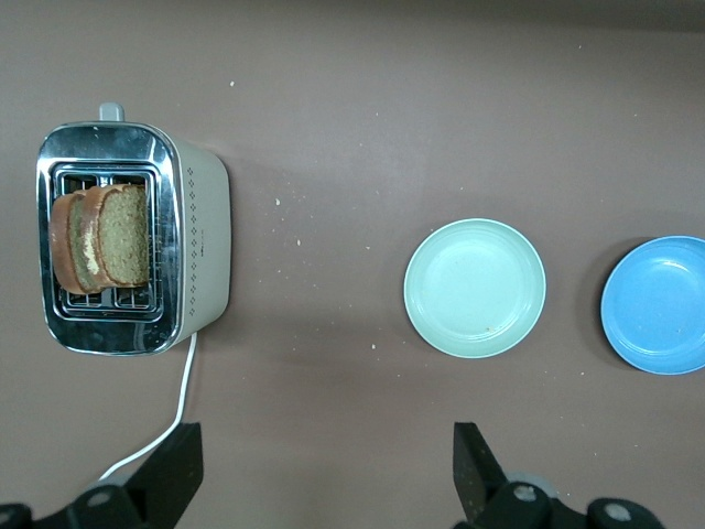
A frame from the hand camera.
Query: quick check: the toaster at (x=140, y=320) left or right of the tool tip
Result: Left.
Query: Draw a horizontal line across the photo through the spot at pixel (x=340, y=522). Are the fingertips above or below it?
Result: Above.
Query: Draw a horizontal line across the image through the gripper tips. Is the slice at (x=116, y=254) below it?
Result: No.
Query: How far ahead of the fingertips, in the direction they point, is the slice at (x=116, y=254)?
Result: Approximately 0.268 metres.
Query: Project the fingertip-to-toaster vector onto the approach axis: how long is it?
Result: Approximately 0.290 metres.
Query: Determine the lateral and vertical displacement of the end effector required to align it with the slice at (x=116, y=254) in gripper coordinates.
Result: Left 0.231 metres; up 0.054 metres.
